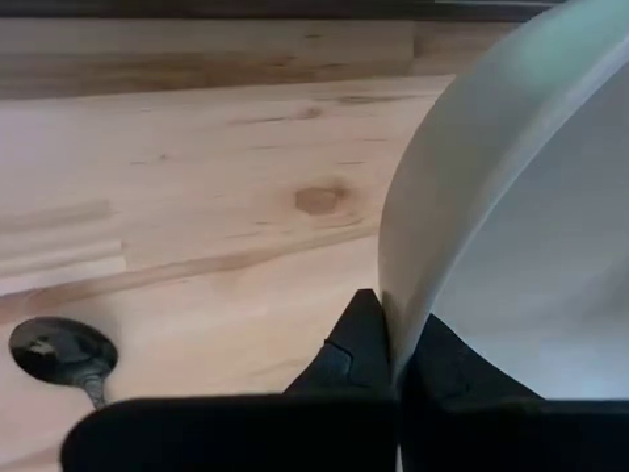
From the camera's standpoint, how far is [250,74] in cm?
21.8

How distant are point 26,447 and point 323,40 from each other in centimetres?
28.8

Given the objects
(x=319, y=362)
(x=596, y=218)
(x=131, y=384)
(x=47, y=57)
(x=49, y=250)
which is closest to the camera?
(x=319, y=362)

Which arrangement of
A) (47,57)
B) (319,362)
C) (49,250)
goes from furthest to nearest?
(49,250) > (47,57) > (319,362)

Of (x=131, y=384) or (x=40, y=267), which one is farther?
(x=131, y=384)

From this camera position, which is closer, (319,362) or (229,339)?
(319,362)

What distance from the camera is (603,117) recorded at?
11.4 cm

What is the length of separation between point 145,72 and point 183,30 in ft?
0.09

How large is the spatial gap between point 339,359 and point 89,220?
0.640 ft

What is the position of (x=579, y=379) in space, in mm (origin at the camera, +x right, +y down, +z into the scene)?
(98, 53, 148)

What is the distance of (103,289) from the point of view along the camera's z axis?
0.787 ft

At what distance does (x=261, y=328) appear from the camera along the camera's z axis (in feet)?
0.91

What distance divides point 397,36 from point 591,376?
19.2 cm

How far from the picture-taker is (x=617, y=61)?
0.190 feet

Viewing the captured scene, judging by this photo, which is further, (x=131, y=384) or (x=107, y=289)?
(x=131, y=384)

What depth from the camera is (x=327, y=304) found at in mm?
287

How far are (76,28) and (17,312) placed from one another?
14.3 cm

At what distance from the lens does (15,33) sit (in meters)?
0.18

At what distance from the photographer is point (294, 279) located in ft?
0.89

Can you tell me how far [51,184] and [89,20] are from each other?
0.251ft

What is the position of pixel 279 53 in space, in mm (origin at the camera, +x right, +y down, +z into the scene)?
(-17, -92, 218)

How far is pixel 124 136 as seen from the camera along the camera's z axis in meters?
0.21

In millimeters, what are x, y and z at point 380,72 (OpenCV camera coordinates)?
(38, -92, 238)
